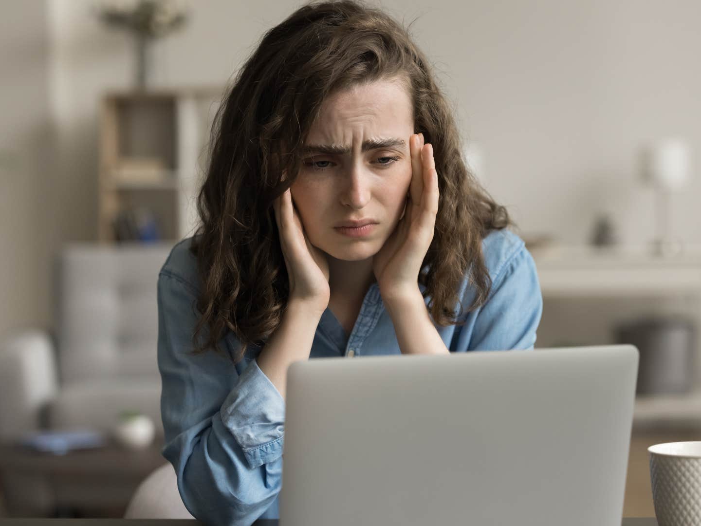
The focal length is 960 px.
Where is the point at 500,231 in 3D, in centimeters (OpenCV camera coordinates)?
(22, -5, 142)

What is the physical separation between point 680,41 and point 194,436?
418cm

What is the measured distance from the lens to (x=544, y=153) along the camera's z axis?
15.6 ft

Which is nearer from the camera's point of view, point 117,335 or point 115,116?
point 117,335

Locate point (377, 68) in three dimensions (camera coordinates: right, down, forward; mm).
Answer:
(35, -250, 1237)

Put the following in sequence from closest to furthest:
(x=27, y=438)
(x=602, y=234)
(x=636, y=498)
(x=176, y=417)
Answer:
(x=176, y=417)
(x=27, y=438)
(x=636, y=498)
(x=602, y=234)

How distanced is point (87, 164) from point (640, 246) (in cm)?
283

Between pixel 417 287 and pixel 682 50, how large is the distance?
3.93 metres

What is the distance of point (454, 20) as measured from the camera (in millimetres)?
4805

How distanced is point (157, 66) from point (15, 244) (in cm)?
116

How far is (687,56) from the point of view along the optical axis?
4688 millimetres

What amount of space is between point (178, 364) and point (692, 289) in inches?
149

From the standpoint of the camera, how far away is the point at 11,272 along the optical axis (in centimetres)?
490

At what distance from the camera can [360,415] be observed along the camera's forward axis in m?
0.70

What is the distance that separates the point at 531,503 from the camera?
727 millimetres

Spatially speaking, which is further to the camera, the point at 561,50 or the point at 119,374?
the point at 561,50

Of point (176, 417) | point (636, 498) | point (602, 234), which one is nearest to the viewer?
point (176, 417)

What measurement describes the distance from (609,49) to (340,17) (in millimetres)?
3768

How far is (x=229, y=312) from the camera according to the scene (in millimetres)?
1202

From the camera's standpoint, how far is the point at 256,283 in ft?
4.17

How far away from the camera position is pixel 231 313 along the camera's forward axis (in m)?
1.22

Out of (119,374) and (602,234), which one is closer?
(119,374)

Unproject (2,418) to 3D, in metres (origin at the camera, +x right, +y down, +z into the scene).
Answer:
(-1.10, 0.49, 3.03)
